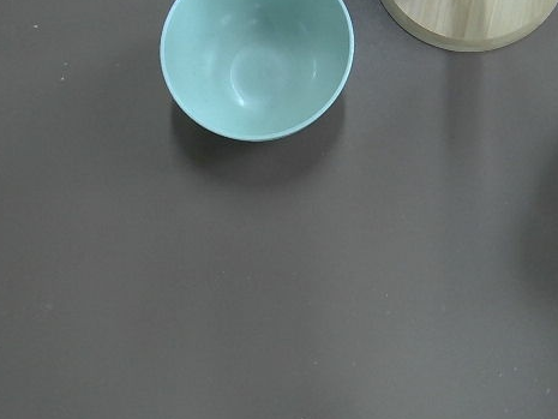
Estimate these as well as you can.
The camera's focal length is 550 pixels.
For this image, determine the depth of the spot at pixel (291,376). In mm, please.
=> 407 mm, roughly.
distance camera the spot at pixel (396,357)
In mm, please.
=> Depth: 401 mm.
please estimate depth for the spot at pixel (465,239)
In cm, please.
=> Approximately 40.5 cm.
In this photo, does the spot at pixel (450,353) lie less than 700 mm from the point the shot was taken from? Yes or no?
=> Yes
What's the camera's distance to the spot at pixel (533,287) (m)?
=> The spot at pixel (533,287) sits about 0.396 m away.
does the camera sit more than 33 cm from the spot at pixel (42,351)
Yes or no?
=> Yes
